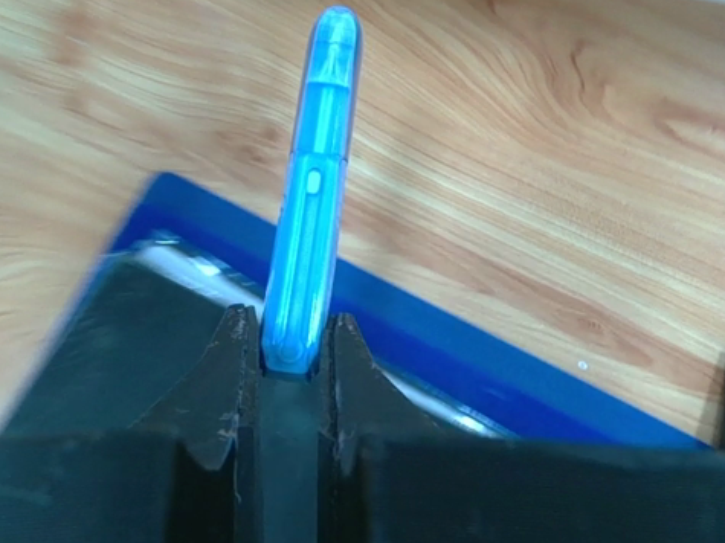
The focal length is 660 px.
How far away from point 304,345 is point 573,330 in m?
0.16

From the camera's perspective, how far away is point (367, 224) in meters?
0.25

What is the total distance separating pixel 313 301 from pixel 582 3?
0.716 ft

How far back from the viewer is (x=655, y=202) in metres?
0.27

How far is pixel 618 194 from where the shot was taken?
0.27 m

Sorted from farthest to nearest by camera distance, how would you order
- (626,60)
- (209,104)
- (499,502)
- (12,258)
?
(626,60)
(209,104)
(12,258)
(499,502)

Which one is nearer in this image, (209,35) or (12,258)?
(12,258)

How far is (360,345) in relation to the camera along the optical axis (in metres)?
0.12

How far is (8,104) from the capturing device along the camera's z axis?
0.24m

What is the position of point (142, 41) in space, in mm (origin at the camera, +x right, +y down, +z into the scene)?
(-89, -93, 255)

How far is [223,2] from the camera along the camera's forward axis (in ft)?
0.86

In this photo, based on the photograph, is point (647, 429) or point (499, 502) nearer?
point (499, 502)

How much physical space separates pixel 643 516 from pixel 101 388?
21.5 cm

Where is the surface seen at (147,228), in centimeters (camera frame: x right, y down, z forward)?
(-8.1, -1.6, 23.9)

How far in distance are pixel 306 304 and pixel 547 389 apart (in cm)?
14.5

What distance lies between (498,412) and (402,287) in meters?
0.06

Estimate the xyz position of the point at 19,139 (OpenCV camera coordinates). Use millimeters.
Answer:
(-133, -51, 241)

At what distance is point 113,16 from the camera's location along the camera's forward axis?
0.26 metres

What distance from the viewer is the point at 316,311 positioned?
128 millimetres

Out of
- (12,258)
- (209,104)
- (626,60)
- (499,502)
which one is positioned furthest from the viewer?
(626,60)

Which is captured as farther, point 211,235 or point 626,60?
point 626,60

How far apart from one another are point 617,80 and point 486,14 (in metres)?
0.06

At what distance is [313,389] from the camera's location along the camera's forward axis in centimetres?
9.9
